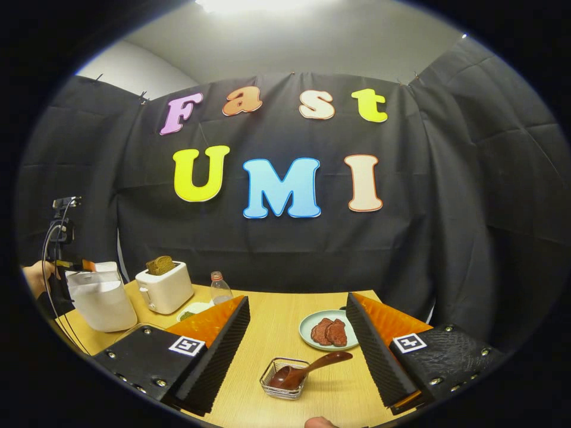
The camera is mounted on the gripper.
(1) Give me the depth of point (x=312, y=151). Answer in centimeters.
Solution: Looks like 80.7 centimeters.
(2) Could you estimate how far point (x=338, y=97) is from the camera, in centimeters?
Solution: Maybe 81.1 centimeters.
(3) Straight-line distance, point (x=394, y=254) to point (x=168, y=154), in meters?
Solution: I'd say 1.265 meters.
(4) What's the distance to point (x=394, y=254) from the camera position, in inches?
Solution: It's roughly 28.7 inches from the lens.
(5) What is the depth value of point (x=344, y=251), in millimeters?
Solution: Roughly 767 millimeters.
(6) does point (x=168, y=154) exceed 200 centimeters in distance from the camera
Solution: no
